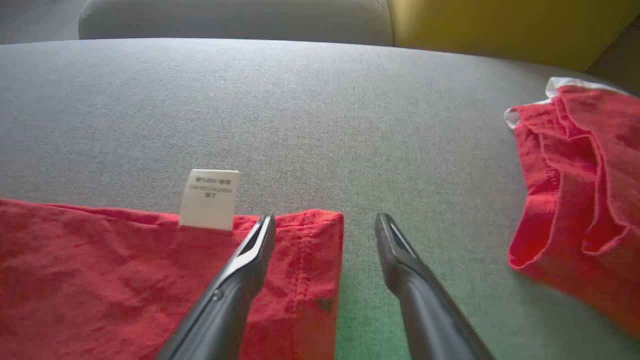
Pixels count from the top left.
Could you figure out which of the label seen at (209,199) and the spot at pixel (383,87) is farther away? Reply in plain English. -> It's the spot at pixel (383,87).
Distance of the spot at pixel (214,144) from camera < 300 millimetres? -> yes
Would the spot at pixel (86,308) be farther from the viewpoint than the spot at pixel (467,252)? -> no
